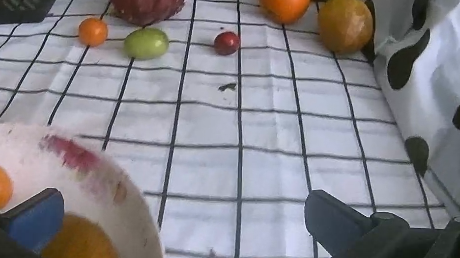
**Question:** Suppose wrapping paper unrolled sideways across the frame reached the small red fruit at pixel (226, 43) first and the green fruit at pixel (146, 43) second. Which edge, left or right, did it start at?
**Answer:** Right.

**Question:** If someone behind the camera can't find the green fruit at pixel (146, 43), should I say check to the left or right of the small red fruit at pixel (226, 43)?
**Answer:** Left.

**Question:** Which way, right or left in the image, would the large yellow-brown fruit at pixel (87, 255) be shoved if the brownish fruit at pixel (344, 23) were pushed straight into it?
**Answer:** Left.

**Question:** Suppose a laser rangefinder on the camera measures both. Which reflection returns sooner, the large yellow-brown fruit at pixel (87, 255) or the green fruit at pixel (146, 43)?
**Answer:** The large yellow-brown fruit.

**Question:** Suppose a straight sweep across the picture passes the large yellow-brown fruit at pixel (87, 255) and then the brownish fruit at pixel (344, 23). Does it end on the left or right side?
**Answer:** Right.

